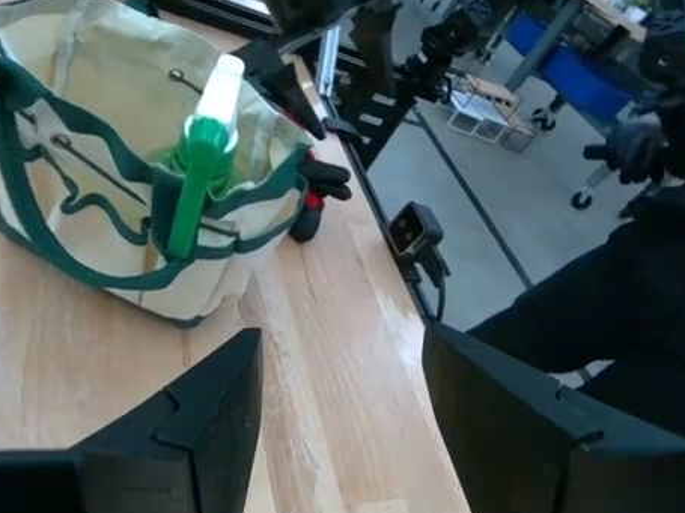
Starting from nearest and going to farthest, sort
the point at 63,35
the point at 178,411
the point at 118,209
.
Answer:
the point at 178,411 → the point at 118,209 → the point at 63,35

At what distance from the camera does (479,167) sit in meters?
3.387

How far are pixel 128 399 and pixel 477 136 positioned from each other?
380.5cm

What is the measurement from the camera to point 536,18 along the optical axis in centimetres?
410.3

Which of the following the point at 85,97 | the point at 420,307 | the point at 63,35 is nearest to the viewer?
the point at 63,35

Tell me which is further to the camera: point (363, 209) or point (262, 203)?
point (363, 209)

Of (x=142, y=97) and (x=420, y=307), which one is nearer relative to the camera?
(x=142, y=97)

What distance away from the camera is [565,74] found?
3831 mm

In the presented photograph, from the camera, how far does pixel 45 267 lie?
0.313 metres

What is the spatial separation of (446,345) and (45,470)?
0.074 m

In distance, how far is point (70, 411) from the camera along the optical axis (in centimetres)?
26.0

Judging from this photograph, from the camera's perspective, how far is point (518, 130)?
3.797 m

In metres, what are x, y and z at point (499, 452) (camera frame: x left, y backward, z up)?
(-0.024, -0.078, -0.030)

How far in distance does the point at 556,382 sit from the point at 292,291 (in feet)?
1.129

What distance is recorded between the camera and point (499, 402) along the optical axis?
77mm

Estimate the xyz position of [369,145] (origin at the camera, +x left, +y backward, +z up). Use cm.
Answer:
(-5.0, -95.3, 21.6)

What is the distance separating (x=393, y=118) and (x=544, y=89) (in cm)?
401.8

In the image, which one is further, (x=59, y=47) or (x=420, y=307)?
(x=420, y=307)

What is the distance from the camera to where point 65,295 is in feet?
1.003

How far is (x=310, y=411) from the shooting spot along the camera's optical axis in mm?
341

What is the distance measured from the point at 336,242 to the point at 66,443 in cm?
30.0

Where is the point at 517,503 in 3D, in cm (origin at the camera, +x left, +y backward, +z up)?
(-2.5, -7.3, -3.6)

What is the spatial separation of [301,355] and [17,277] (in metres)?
0.205
